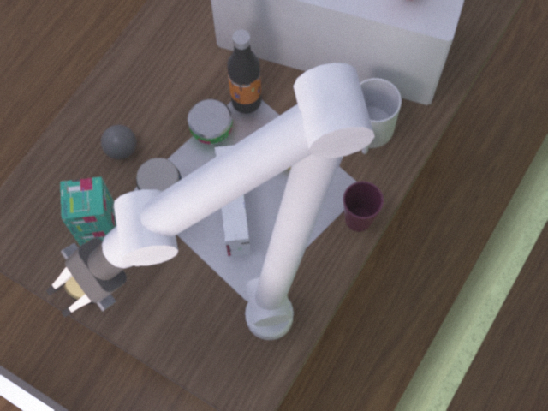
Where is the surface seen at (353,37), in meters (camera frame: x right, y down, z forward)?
(0.144, -0.306, 1.564)

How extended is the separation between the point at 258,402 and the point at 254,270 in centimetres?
24.0

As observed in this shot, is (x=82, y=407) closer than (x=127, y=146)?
No

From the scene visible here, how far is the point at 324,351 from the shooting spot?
6.988 ft

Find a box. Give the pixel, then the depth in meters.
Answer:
[87, 209], 1.418 meters

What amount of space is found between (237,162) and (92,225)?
25.25 inches

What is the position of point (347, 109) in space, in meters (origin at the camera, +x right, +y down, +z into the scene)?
(0.068, -0.090, 0.802)

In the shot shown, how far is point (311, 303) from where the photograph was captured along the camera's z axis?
1.556 meters

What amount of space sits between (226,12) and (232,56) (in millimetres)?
124

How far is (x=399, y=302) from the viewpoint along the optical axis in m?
2.173

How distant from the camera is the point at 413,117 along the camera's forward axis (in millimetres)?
1690

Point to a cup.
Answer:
(361, 205)

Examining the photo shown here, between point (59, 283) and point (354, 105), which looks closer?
point (354, 105)

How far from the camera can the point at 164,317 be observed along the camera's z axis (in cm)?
154.9

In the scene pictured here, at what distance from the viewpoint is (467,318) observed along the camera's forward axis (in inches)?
52.82

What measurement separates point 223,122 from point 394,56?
0.344m

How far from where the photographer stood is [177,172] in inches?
59.37

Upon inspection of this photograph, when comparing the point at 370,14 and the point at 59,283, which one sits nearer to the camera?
the point at 59,283

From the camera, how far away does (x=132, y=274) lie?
5.180 feet
